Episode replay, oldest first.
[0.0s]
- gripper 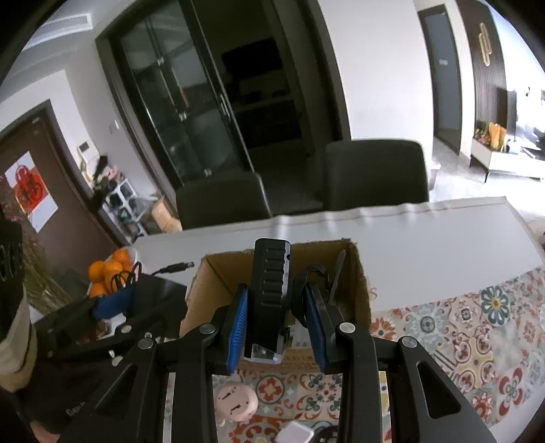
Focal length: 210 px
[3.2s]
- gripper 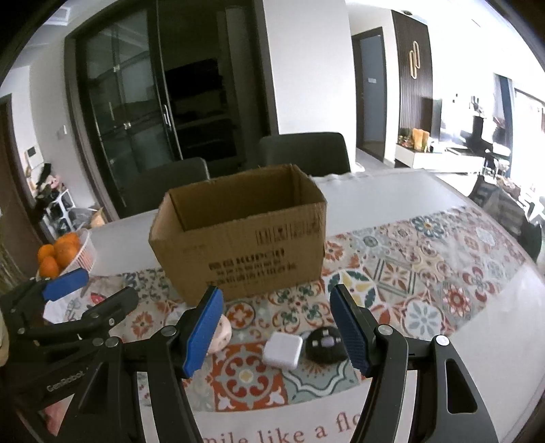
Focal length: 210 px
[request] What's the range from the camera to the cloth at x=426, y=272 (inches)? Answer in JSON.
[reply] {"estimate_in": 12.3}
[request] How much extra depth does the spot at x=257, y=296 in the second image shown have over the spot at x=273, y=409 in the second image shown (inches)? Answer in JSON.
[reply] {"estimate_in": 5.6}
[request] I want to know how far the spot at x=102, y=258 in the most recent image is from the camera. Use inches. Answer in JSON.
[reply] {"estimate_in": 17.5}
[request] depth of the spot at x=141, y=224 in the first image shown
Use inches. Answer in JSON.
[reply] {"estimate_in": 66.0}
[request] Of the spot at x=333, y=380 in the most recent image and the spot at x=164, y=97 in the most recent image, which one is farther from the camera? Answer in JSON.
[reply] {"estimate": "spot at x=164, y=97 in the most recent image"}
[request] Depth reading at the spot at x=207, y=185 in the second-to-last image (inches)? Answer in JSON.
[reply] {"estimate_in": 25.9}
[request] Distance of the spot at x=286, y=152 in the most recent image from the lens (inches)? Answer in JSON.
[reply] {"estimate_in": 30.9}
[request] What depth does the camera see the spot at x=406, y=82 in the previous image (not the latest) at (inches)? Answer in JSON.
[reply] {"estimate_in": 31.5}
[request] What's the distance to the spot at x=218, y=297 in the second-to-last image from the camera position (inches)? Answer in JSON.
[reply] {"estimate_in": 13.5}
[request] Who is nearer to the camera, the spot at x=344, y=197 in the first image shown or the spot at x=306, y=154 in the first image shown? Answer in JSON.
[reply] {"estimate": "spot at x=344, y=197 in the first image shown"}
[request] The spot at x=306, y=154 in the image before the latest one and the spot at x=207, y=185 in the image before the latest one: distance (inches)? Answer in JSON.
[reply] {"estimate_in": 42.5}
